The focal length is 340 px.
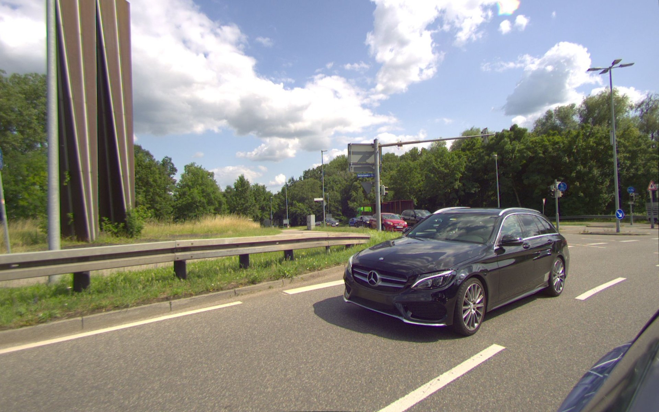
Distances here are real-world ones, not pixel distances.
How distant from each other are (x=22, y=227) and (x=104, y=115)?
8.94m

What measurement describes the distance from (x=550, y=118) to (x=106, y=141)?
2623 inches

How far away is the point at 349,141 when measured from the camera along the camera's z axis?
67.5 ft

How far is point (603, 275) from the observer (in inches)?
290

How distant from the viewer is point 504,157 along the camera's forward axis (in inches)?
1906

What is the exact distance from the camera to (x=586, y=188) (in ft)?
136

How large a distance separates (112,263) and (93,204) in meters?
12.5

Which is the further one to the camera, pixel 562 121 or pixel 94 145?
pixel 562 121

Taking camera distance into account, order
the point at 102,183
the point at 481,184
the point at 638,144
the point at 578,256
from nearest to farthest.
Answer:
the point at 578,256, the point at 102,183, the point at 638,144, the point at 481,184

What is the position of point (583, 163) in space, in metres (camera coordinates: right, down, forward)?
(35.95, -5.20, 47.46)

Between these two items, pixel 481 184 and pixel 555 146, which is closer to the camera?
pixel 555 146

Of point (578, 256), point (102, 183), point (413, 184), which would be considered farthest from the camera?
point (413, 184)

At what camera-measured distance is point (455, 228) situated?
608cm

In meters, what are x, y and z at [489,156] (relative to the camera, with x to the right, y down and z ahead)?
(22.43, -5.93, 46.38)

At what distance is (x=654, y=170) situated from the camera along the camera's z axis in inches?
1516

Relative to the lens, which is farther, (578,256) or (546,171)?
(546,171)

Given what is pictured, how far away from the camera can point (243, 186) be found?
7980 cm

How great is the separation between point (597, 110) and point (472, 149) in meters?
21.4

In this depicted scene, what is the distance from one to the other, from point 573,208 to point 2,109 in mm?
79891

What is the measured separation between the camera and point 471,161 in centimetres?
4956

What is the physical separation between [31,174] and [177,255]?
4950 cm

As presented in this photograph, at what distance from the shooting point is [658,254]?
10862mm

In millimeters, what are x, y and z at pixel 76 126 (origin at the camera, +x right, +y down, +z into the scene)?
(-10629, -3111, 14535)
